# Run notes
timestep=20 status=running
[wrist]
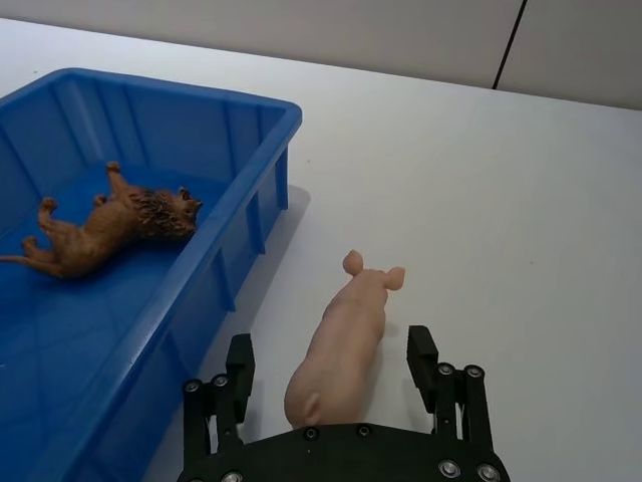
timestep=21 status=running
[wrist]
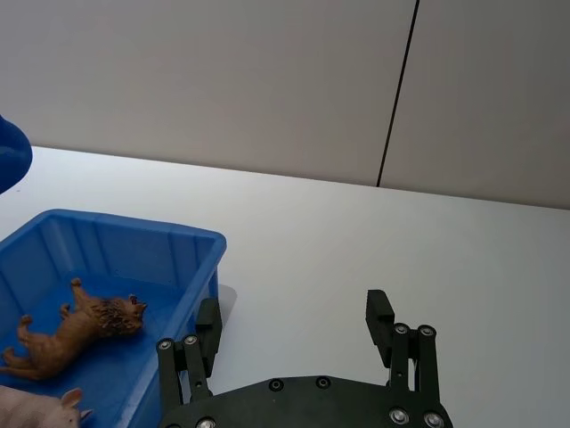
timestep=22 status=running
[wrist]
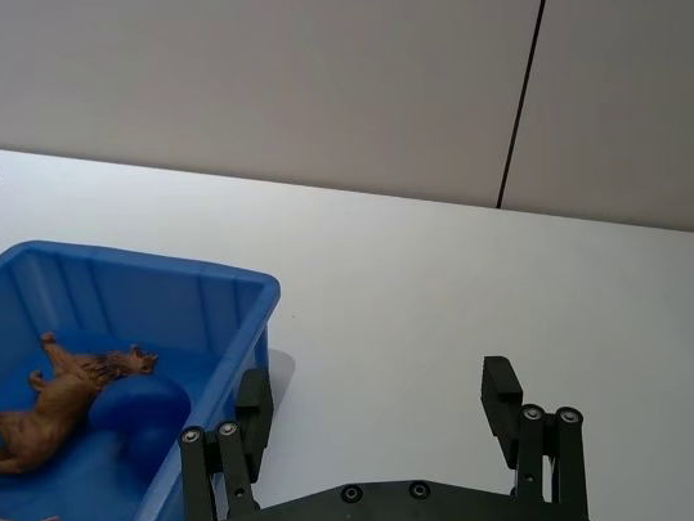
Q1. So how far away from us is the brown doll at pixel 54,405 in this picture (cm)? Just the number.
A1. 28.3

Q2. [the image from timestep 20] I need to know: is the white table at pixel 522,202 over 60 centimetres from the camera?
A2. No.

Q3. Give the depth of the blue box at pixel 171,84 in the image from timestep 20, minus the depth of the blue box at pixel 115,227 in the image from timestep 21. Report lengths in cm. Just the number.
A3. -5.4

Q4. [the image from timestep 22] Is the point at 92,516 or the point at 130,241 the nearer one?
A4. point at 92,516

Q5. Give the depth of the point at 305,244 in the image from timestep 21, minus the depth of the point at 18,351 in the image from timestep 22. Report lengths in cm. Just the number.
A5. 9.1

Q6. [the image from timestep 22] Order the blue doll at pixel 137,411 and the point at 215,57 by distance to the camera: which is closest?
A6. blue doll at pixel 137,411

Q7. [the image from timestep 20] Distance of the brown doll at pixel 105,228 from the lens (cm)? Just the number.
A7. 23.6

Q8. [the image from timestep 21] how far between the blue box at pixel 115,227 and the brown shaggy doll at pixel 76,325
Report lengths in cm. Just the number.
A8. 8.8

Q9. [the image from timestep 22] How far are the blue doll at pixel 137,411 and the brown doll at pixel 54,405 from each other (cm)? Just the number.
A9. 5.1

